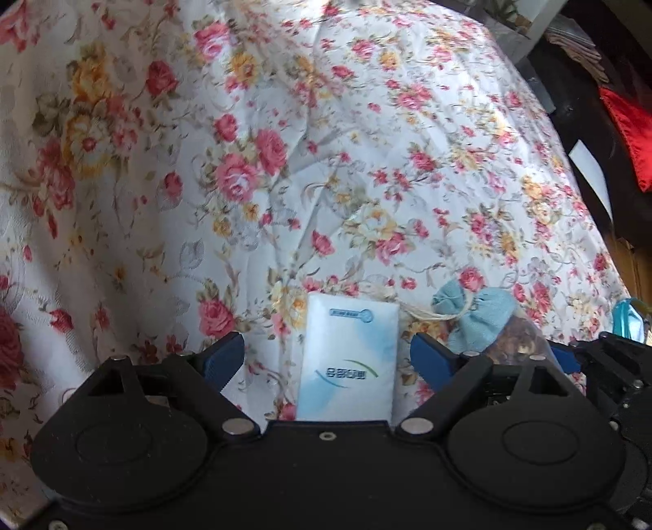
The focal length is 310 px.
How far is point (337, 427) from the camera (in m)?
0.063
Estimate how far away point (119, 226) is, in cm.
10.6
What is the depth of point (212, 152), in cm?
15.3
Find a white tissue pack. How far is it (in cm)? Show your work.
Location: (349, 363)
Edge pixels: (302, 356), (396, 366)
Apparent size = √((396 - 302)² + (366 - 356)²) = 95 px
Physical size ≈ 4.8 cm
Distance = focal length × physical size / apparent size = 310 × 4.8 / 95 = 15.7 cm
